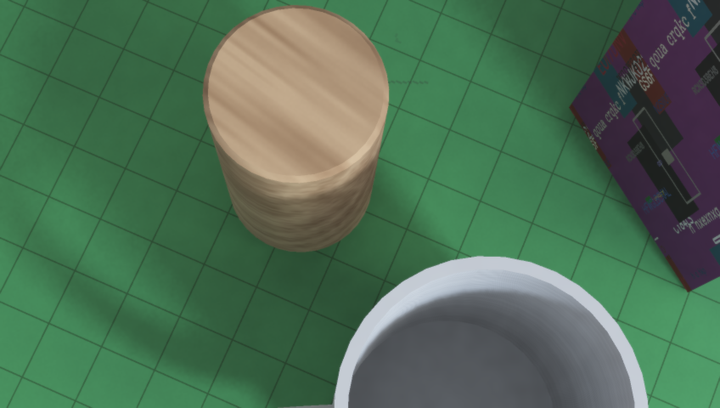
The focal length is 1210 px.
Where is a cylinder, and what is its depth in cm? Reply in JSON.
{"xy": [297, 123], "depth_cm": 28.3}
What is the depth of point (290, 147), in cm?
28.1
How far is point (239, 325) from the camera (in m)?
0.36
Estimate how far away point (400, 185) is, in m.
0.37
